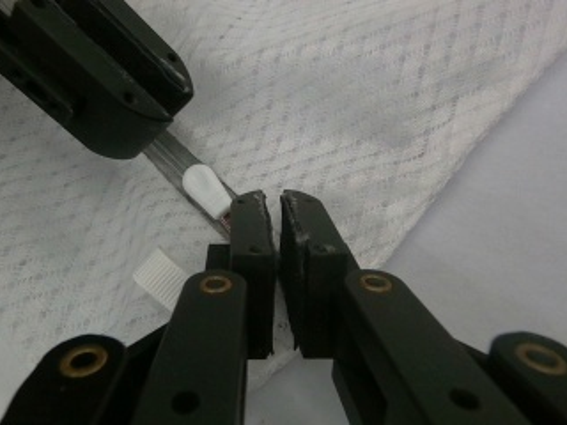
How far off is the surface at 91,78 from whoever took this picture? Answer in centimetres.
8.4 centimetres.
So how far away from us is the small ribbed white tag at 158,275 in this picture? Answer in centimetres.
10.0 centimetres.
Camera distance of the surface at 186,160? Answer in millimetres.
129 millimetres.
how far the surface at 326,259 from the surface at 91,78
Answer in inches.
2.6 inches.
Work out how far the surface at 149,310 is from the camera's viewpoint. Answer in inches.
4.0 inches.
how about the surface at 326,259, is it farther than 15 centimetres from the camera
Nope.
